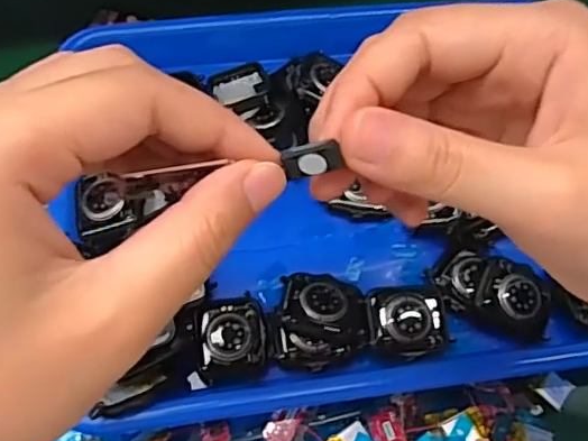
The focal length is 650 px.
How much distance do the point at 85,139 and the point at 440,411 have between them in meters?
0.250

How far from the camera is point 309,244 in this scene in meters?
0.366

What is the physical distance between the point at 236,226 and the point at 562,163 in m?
0.081

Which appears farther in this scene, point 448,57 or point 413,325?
point 413,325

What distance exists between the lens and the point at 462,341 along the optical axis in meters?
0.338

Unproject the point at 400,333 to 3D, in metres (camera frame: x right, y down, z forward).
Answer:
(0.053, 0.057, 0.327)

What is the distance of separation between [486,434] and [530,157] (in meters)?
0.194

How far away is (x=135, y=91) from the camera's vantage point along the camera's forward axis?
0.141m

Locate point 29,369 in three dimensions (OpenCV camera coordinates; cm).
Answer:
(-5.2, 2.9, 12.8)

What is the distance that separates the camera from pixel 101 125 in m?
0.136

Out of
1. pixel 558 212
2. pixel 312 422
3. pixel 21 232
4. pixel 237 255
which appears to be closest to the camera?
pixel 21 232

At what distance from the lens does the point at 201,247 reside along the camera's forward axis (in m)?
0.148

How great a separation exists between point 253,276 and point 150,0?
97.1cm

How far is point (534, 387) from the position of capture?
33.9 cm

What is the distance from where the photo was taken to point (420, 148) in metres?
0.163

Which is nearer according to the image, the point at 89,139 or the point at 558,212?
the point at 89,139

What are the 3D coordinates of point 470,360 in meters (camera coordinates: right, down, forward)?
(0.092, 0.073, 0.337)

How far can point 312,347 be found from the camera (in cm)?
33.0

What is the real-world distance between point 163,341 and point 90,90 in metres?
0.200

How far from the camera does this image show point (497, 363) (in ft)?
1.110

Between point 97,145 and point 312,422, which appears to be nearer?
point 97,145

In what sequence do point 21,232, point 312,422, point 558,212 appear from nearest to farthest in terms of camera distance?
point 21,232 → point 558,212 → point 312,422

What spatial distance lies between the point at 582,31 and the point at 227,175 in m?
0.098
